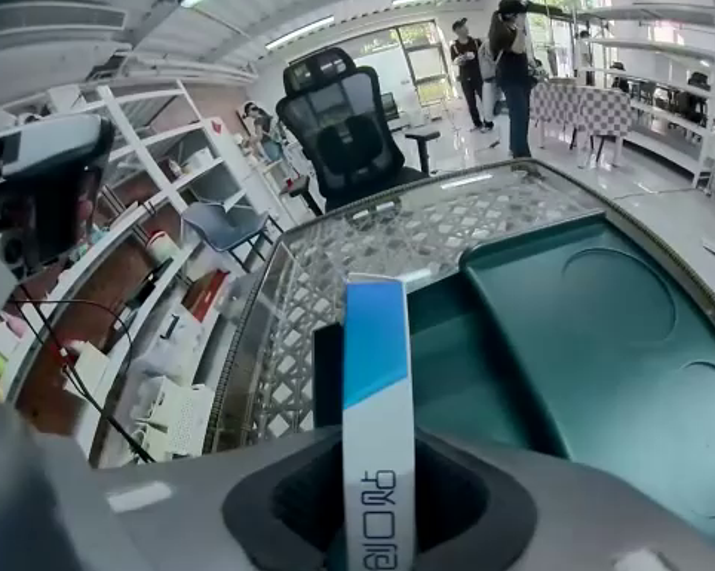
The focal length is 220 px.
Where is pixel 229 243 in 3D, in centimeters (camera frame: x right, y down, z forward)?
(-99.8, -33.8, 164.9)

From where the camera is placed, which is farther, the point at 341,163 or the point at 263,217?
the point at 263,217

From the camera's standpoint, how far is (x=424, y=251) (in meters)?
0.313

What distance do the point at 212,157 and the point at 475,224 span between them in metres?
2.747

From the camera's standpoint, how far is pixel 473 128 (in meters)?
3.196

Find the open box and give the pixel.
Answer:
(607,349)

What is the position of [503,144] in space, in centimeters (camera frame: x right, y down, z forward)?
(180.8, -188.5, 232.2)

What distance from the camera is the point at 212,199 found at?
232.0 centimetres

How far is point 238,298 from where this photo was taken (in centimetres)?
163.4

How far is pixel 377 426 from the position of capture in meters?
0.069

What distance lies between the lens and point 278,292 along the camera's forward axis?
385 millimetres

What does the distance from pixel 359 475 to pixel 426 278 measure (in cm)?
24.3

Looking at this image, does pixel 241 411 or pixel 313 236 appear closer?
pixel 241 411

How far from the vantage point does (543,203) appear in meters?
0.284

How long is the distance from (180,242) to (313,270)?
5.705ft

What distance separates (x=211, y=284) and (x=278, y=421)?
188.6 cm

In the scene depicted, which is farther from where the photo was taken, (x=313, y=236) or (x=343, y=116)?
(x=343, y=116)

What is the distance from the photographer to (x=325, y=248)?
42.2 centimetres
